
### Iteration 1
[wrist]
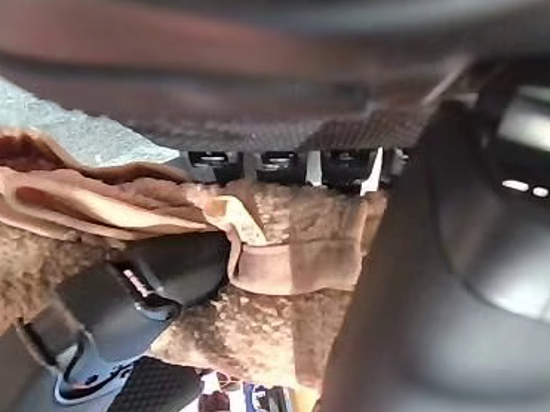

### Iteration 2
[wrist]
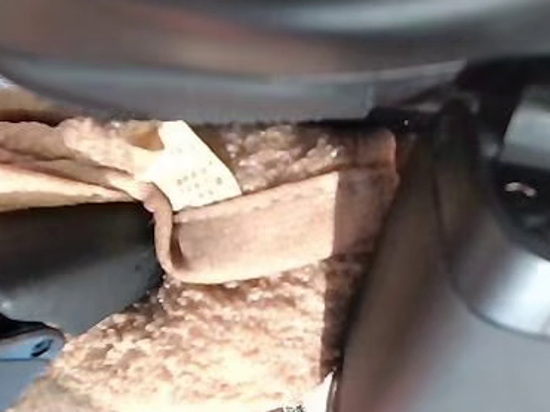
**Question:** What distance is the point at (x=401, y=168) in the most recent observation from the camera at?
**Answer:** Depth: 0.083m.

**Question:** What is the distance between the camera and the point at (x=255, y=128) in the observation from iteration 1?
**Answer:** Maybe 0.077m.


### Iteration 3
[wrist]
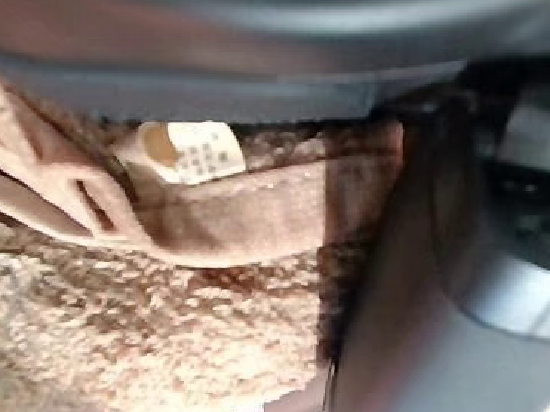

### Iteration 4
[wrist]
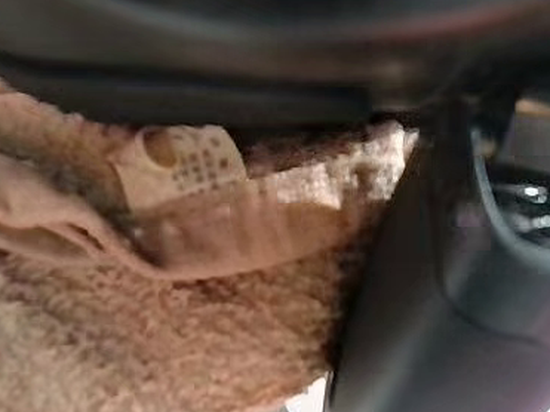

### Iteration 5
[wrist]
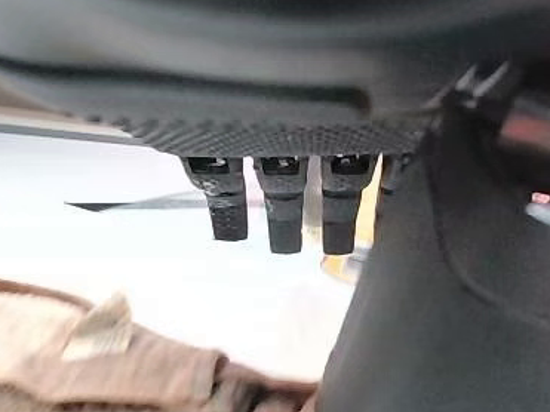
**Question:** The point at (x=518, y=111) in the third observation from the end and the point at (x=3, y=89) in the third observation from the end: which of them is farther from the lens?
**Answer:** The point at (x=3, y=89) in the third observation from the end, it's more distant.

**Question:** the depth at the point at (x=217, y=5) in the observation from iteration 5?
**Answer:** I'd estimate 0.055m.

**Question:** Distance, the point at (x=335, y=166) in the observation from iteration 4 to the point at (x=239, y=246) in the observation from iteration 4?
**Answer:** Looks like 0.020m.

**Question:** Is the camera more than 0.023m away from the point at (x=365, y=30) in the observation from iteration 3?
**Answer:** yes

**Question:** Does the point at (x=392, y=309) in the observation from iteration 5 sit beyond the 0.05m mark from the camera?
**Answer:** yes

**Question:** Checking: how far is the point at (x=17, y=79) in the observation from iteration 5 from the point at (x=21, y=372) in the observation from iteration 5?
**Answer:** Somewhere around 0.093m.

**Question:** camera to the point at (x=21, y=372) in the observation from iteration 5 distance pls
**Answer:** 0.124m.

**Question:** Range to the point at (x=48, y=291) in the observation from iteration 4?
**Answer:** Roughly 0.079m.

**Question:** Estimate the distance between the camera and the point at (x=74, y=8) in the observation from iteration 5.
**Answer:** 0.055m from the camera.

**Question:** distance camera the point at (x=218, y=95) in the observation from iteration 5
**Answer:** 0.065m or so.

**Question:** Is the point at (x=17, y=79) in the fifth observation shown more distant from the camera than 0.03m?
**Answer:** yes

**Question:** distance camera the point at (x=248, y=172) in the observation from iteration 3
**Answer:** Estimated at 0.076m.

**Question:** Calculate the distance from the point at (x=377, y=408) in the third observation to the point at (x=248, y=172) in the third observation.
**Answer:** The distance is about 0.047m.

